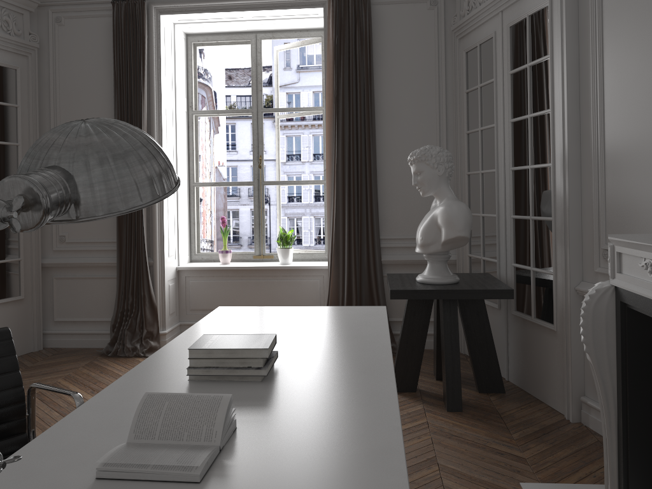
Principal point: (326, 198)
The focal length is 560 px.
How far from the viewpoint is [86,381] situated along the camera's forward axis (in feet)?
13.6

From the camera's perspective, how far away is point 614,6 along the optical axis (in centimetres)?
296

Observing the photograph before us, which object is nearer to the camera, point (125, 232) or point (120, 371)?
point (120, 371)

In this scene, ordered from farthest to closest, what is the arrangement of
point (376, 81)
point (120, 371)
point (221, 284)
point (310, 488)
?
point (221, 284), point (376, 81), point (120, 371), point (310, 488)

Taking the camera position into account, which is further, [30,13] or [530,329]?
[30,13]

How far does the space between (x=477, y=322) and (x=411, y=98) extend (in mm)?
2066

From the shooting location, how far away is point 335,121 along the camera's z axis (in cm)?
481

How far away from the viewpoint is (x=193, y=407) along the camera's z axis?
1.35 metres

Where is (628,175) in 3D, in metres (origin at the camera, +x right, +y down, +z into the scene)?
(1.55, -0.12, 2.89)

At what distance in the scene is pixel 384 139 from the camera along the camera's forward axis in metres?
4.92

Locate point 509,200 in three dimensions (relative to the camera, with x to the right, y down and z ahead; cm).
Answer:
(128, 1, 392)

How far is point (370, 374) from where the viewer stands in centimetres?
183

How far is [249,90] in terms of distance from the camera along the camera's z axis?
8.57 m

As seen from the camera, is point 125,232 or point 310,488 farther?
point 125,232

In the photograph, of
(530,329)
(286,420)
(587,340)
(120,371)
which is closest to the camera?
(286,420)

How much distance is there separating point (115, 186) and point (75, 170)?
5 cm

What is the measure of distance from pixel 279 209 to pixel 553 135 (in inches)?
132

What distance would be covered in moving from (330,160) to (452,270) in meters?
1.42

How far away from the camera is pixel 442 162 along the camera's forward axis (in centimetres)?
372

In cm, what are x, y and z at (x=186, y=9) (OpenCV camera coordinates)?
(-126, -170, 505)

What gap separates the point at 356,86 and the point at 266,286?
2.06 metres

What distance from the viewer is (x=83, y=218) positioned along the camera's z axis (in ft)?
2.31

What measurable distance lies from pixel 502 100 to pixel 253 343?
2882mm
